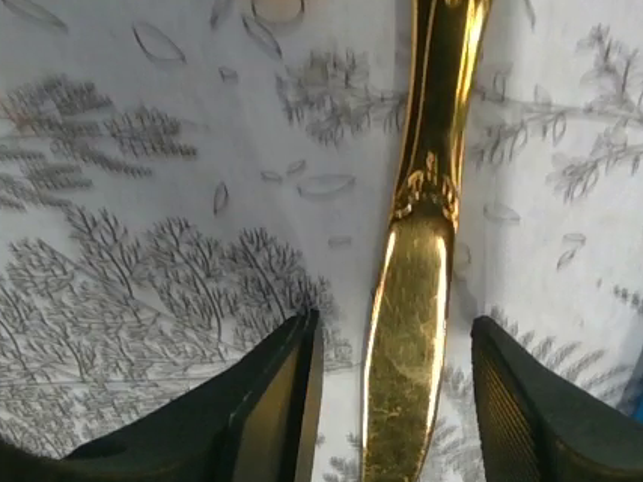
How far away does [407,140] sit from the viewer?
118 millimetres

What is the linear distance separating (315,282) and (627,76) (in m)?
0.076

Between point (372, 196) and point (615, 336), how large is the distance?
7.2 centimetres

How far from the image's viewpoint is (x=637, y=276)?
0.451ft

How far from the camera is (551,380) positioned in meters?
0.097

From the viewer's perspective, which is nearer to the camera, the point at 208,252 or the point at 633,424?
the point at 633,424

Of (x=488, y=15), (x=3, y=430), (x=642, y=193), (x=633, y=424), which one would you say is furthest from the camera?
(x=3, y=430)

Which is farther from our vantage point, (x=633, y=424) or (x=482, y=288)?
(x=482, y=288)

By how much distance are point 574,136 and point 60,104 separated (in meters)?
0.093

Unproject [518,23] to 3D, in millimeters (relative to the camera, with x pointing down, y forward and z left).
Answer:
(-37, 105, -33)

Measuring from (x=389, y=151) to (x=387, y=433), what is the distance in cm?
7.6

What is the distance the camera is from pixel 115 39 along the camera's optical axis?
0.112 meters

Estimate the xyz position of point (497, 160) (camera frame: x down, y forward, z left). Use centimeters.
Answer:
(-1.6, 12.2, -3.4)

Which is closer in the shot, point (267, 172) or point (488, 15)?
point (488, 15)

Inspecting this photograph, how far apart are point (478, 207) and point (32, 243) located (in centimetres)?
9.2

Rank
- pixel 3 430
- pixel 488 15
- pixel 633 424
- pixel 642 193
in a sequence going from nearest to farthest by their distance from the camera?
pixel 633 424 < pixel 488 15 < pixel 642 193 < pixel 3 430

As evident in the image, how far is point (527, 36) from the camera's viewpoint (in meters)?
0.106

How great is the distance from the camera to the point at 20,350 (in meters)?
0.161

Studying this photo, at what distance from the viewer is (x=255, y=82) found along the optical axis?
115 mm

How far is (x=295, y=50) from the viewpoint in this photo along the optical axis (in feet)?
0.364

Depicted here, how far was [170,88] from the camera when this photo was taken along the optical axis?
117 millimetres

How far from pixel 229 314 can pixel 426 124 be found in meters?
0.065

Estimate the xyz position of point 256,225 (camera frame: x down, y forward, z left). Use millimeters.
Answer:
(-3, 134, 13)
